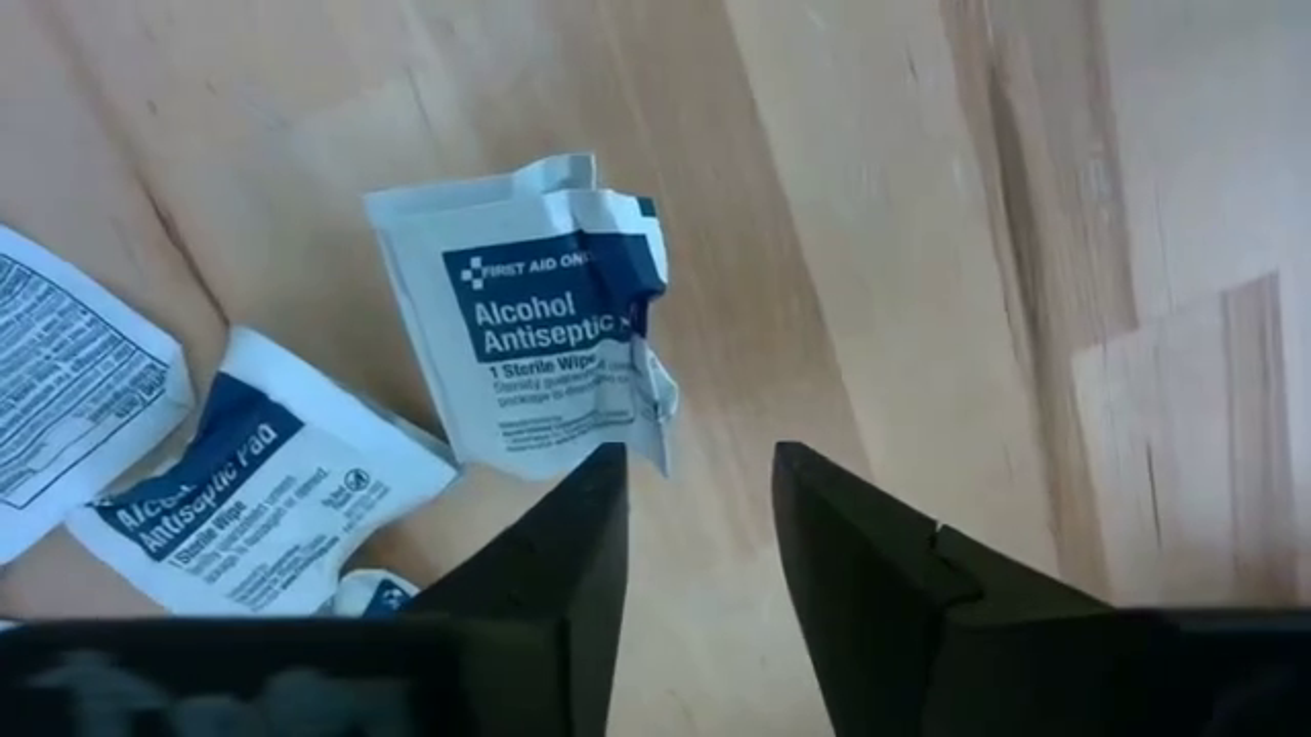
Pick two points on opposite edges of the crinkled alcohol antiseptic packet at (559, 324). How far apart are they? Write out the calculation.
Real span: about 3.5 cm
Opposite edges: (416, 354), (648, 306)
Span in pixels = sqrt((648 - 416)^2 + (354 - 306)^2) = 237 px
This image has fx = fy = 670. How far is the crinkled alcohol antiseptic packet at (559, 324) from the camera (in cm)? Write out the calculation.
Distance = focal length * real span / span in pixels = 670 * 3.5 / 237 = 9.9 cm
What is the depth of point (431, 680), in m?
0.04
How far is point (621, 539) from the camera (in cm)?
9.2
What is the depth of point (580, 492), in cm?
8.5
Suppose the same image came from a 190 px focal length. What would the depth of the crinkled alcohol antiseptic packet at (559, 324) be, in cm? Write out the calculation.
Distance = focal length * real span / span in pixels = 190 * 3.5 / 237 = 2.8 cm
